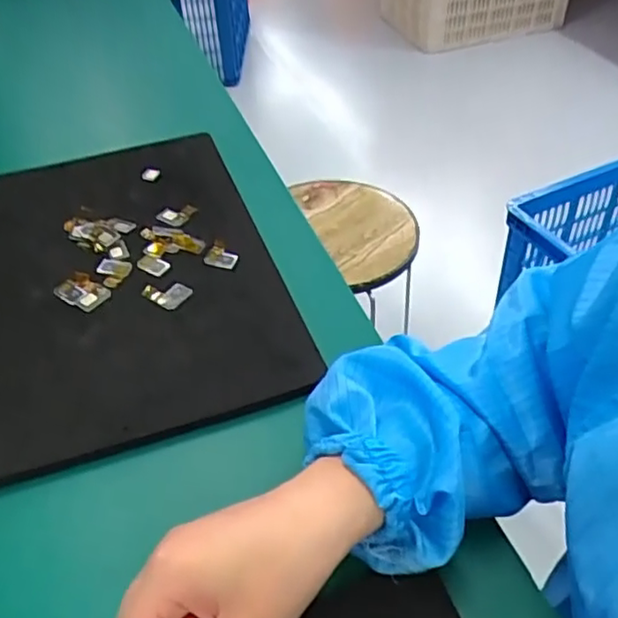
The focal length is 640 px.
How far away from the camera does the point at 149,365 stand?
0.449m

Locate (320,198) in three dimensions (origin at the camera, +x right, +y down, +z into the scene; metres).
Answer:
(0.021, -0.196, 1.138)

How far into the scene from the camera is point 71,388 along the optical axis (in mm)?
435

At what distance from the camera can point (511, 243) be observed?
3.735ft

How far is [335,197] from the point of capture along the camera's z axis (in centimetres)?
111.9

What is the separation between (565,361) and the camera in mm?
316

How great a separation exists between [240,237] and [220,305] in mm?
79

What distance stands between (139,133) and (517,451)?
46.51 inches

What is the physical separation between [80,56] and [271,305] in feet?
2.915

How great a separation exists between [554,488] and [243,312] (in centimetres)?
25.0

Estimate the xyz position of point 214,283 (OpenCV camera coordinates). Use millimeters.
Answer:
(-75, -20, 512)

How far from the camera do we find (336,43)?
2.632m

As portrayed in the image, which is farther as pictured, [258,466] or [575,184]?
[575,184]

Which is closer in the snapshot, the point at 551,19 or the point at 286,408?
the point at 286,408

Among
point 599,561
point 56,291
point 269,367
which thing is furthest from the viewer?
point 56,291

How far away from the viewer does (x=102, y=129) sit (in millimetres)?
1334

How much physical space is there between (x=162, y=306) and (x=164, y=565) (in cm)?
24.9

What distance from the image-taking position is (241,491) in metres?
0.401

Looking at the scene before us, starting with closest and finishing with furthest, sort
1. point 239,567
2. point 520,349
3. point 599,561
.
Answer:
point 599,561 < point 239,567 < point 520,349

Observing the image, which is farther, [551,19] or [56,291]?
[551,19]

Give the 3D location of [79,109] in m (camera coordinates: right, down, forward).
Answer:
(-0.459, -0.398, 1.287)

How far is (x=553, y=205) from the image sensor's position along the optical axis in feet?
3.764

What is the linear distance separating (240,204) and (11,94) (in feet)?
3.007
